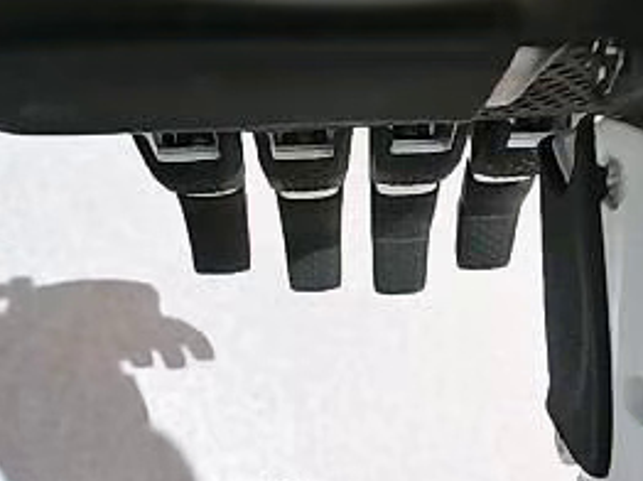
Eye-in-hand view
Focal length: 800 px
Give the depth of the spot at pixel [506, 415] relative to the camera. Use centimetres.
57.2 cm

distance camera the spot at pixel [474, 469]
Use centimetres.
54.8 cm

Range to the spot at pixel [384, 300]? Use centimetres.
55.5 cm

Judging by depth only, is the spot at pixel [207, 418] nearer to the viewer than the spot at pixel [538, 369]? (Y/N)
Y

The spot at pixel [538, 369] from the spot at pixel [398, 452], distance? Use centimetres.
14.1 cm

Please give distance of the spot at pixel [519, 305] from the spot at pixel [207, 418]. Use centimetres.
26.4 cm

